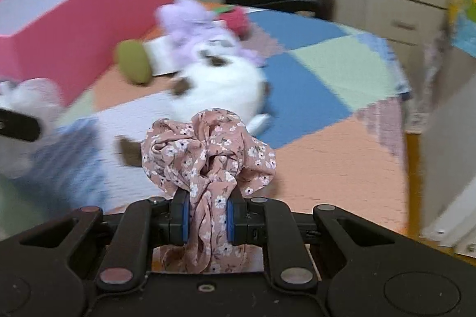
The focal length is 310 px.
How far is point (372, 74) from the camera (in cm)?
33.1
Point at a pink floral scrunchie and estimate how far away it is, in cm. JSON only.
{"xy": [207, 157], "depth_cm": 13.3}
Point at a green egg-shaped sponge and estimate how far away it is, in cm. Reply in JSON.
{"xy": [131, 59], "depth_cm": 32.7}
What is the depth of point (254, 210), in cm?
10.2
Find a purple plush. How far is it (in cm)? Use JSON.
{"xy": [193, 31], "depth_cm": 30.3}
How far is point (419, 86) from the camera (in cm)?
96.8
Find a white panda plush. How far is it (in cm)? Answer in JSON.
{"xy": [229, 83], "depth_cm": 22.7}
